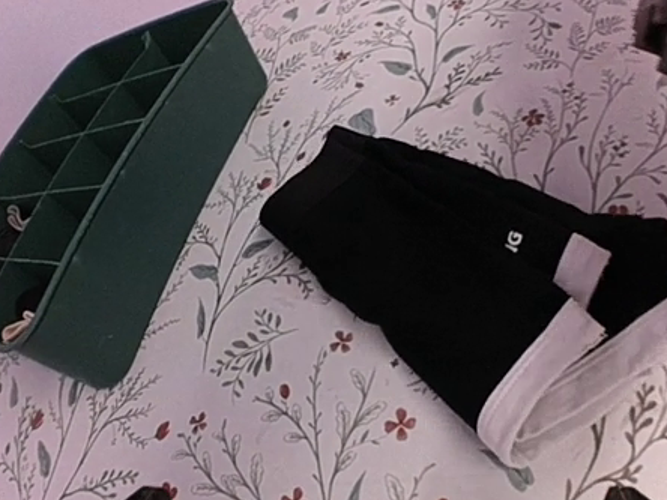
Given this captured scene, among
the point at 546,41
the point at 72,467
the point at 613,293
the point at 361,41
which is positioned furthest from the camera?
the point at 361,41

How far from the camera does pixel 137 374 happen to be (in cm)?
30.3

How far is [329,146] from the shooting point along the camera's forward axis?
1.047 feet

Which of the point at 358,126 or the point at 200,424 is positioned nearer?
the point at 200,424

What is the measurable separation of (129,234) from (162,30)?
22.2 cm

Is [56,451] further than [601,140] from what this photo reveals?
Yes

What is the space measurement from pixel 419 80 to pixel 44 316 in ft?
0.927

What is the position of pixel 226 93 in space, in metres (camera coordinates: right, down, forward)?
(-0.082, -0.117, 0.368)

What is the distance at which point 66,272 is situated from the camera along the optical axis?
0.255m

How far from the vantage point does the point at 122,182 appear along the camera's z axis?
0.286m

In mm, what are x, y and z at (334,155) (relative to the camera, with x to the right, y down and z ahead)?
(0, -58, 309)

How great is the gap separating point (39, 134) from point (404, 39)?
354mm

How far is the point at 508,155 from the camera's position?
0.906 feet

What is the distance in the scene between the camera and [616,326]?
18.5 centimetres

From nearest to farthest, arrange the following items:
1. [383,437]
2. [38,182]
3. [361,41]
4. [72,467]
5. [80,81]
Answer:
[383,437], [72,467], [361,41], [38,182], [80,81]

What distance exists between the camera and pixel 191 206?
35.0 centimetres

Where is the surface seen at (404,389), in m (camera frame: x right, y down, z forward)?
(0.032, 0.064, 0.227)

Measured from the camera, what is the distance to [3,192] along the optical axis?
0.410 m

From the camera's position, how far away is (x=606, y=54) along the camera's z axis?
288mm

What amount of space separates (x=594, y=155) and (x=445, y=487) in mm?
189

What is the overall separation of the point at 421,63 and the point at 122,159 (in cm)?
21.8

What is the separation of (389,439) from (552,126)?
0.196 metres
